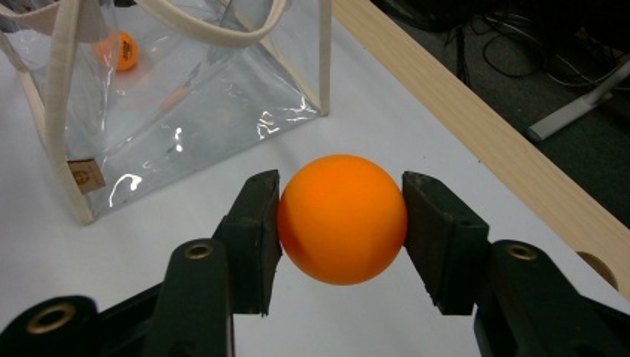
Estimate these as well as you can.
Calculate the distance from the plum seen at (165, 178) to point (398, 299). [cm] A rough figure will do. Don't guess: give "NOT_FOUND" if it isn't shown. NOT_FOUND
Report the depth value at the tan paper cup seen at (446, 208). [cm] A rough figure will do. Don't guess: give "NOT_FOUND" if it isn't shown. NOT_FOUND
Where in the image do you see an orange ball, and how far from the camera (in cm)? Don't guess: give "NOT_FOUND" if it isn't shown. (342, 219), 8 cm
